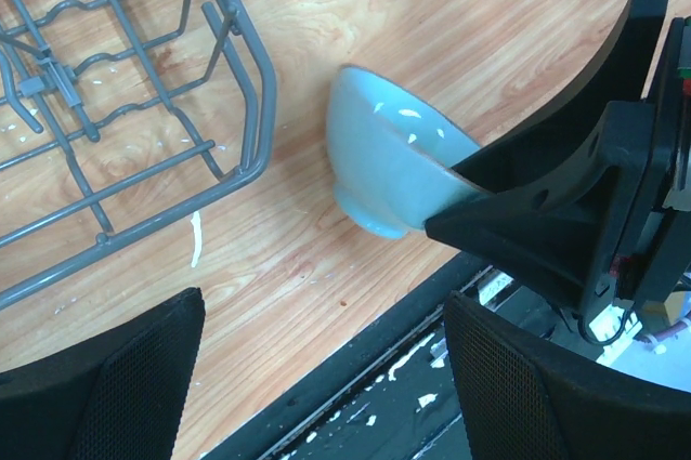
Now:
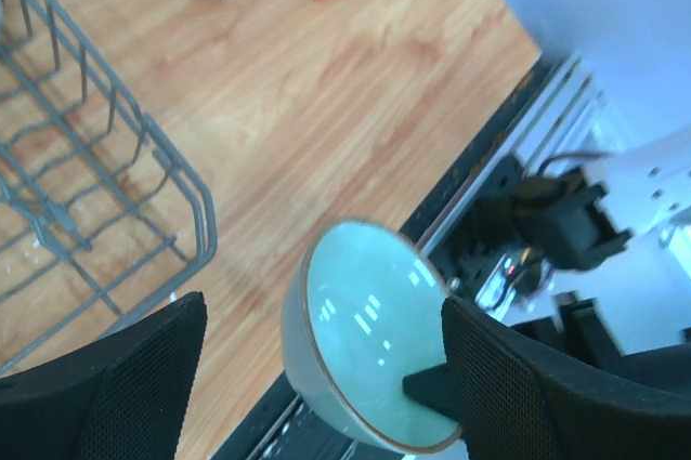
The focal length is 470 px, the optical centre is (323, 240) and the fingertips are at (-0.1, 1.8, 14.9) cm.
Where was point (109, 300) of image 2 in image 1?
[101, 212]
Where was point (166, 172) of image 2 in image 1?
[217, 39]
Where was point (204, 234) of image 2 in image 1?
[255, 150]
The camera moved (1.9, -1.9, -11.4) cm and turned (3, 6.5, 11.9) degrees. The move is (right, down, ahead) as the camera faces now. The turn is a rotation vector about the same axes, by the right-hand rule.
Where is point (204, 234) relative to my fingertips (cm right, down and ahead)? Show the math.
Same point in image 1: (255, 150)
Lens distortion: small
With the camera's turn undone = (255, 150) rotated by (-3, -6.5, -11.9) degrees = (186, 195)
Parallax in y = 195 - 234 = -39 px
Pixels from centre = 195 - 240 = -45 px
Depth = (focal length * move down - pixels from centre * move ahead) / parallax = (470 * (-1.9) - (-45) * (-11.4)) / (-39) = (-893 - 513) / (-39) = -1406 / (-39) = 36.1 cm
Right of the camera = (x - centre x) * depth / focal length = (204 - 323) * 36.1 / 470 = -9.1 cm
Down from the camera = (y - centre y) * depth / focal length = (234 - 240) * 36.1 / 470 = -0.5 cm
Offset = (right, down, depth) - fingertips = (-9.1, -0.5, 36.1) - (-0.1, 1.8, 14.9) = (-9.0, -2.3, 21.2) cm
Between the fingers? no
